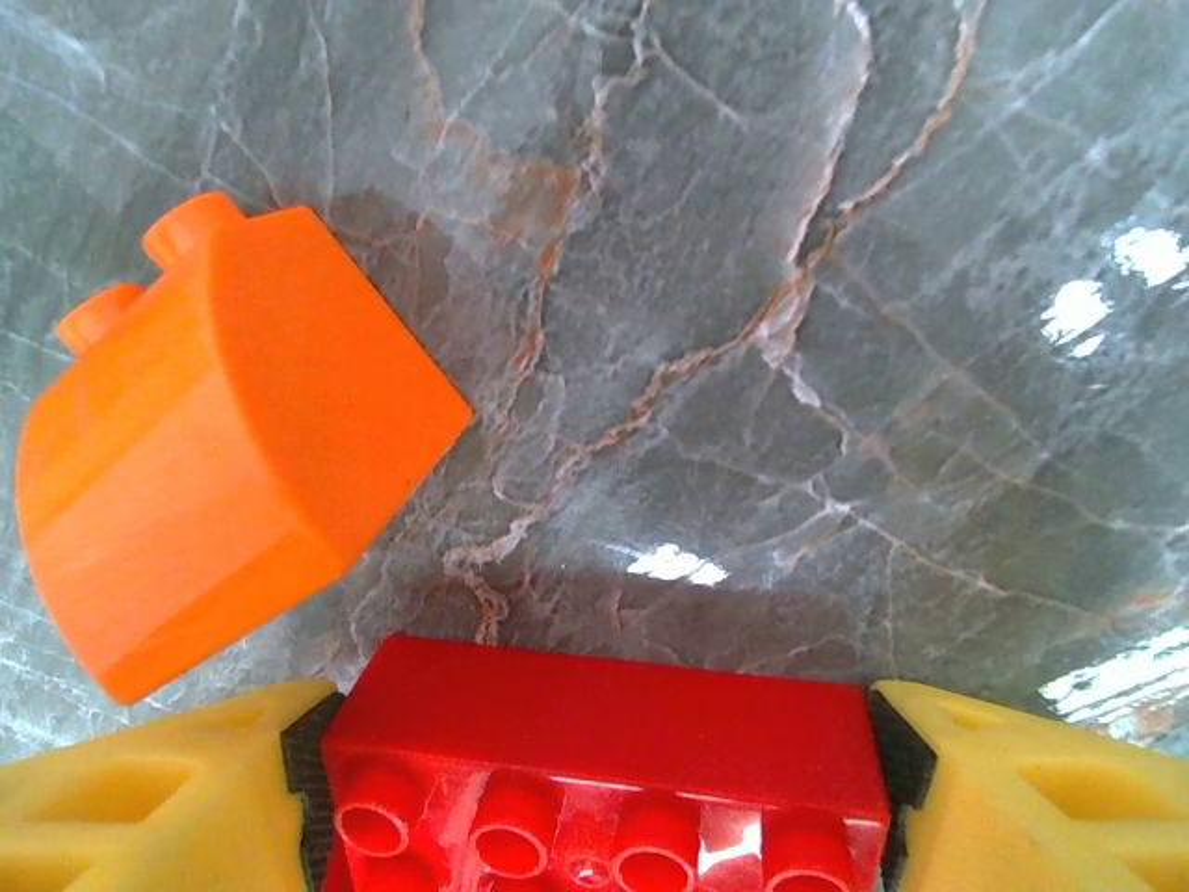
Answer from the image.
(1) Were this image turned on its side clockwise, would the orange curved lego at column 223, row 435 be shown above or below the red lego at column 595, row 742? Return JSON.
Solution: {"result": "above"}
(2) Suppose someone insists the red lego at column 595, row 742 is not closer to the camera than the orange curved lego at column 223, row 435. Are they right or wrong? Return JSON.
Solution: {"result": "right"}
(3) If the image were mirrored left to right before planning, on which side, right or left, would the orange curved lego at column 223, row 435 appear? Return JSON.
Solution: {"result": "right"}
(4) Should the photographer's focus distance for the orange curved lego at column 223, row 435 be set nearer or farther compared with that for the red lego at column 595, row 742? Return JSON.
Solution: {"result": "nearer"}
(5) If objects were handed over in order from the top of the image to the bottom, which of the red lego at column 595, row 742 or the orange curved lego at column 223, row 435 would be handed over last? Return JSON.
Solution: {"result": "the red lego"}
